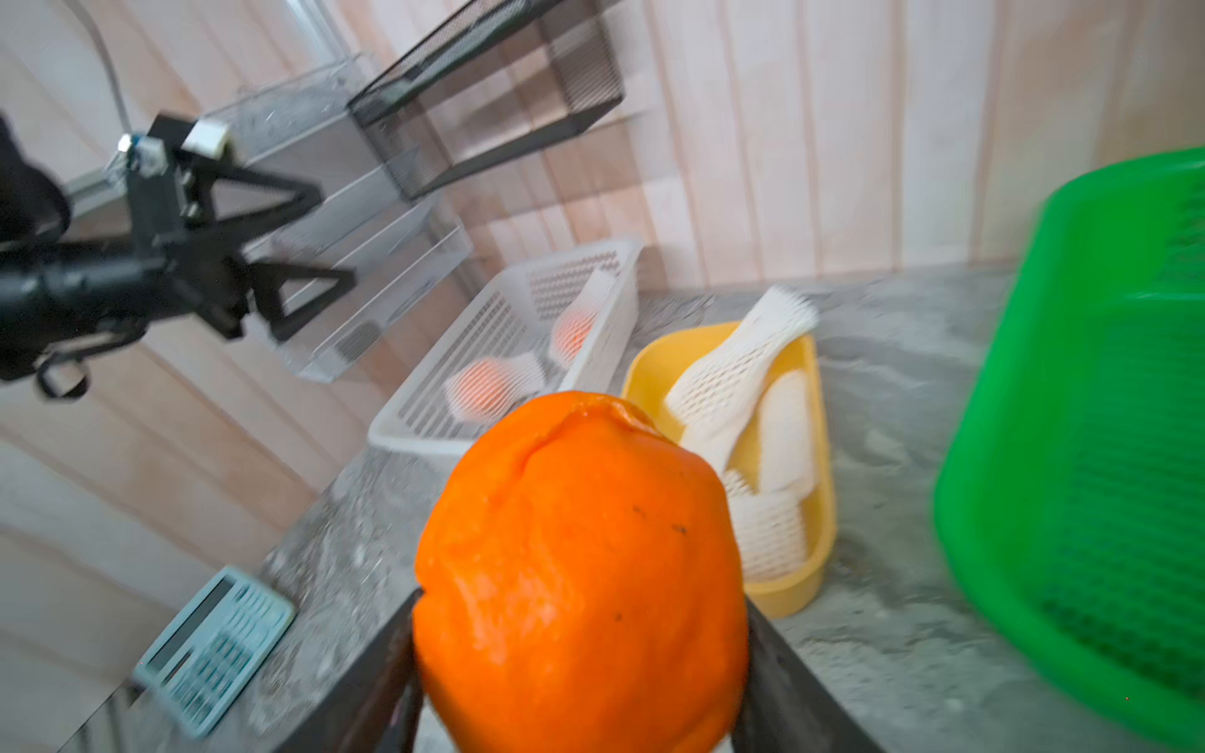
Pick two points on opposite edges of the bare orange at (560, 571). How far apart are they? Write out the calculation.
Physical size: about 6.1 cm
Opposite edges: (415, 571), (741, 571)
Size in pixels = 741 - 415 = 326 px
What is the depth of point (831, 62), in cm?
42.1
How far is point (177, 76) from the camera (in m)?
0.551
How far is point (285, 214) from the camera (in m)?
0.278
